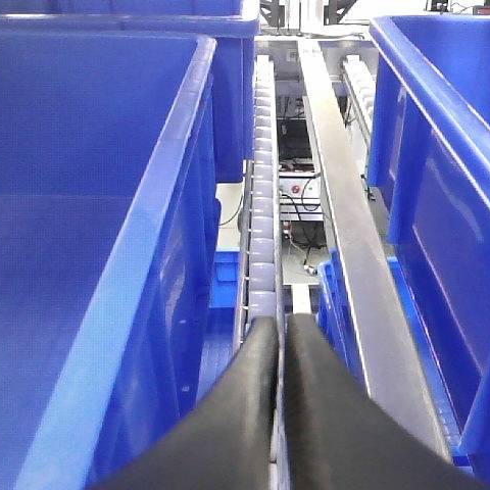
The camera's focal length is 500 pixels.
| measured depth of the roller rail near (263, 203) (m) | 0.53 |
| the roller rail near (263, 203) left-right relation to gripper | left |
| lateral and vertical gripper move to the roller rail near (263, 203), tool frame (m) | left by 0.02, down by 0.10 |
